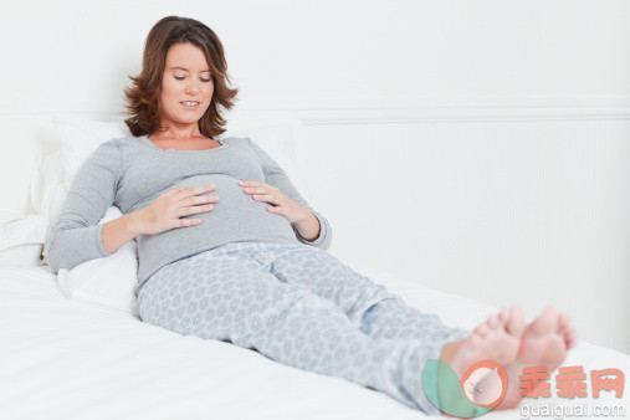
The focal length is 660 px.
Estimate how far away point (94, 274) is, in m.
1.271
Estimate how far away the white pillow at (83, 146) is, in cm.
155.9
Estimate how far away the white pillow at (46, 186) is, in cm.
162.6
